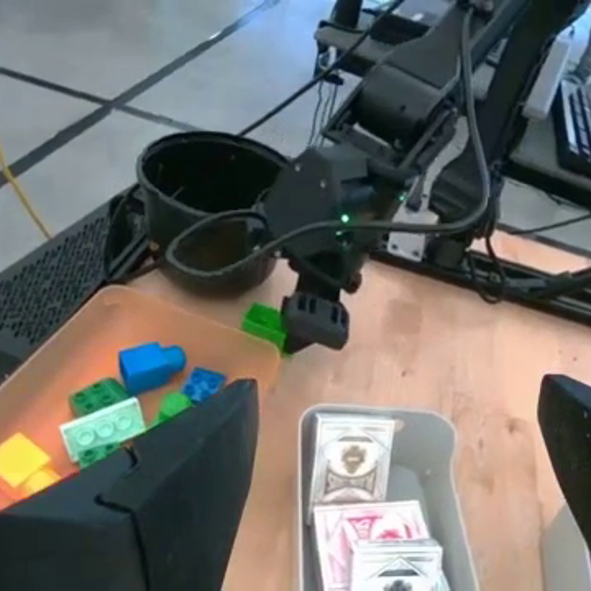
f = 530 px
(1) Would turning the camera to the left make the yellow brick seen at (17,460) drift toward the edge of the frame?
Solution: no
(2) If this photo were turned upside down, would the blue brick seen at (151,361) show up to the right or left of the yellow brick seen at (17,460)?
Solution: left
